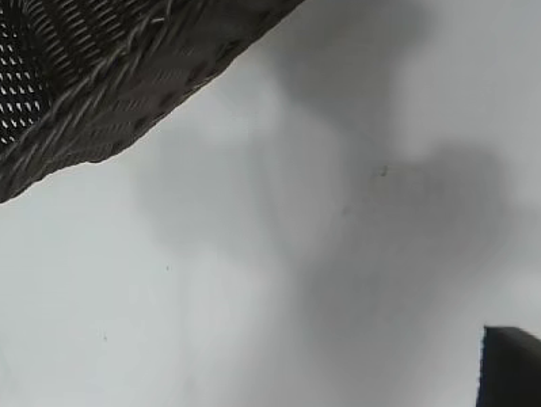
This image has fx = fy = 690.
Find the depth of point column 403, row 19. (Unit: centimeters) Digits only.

29.3

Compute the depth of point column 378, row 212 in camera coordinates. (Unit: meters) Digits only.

0.296

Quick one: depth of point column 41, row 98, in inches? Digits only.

14.7

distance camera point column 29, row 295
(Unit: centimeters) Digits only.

38.5

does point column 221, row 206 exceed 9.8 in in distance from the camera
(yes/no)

Yes

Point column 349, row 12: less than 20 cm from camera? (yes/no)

No

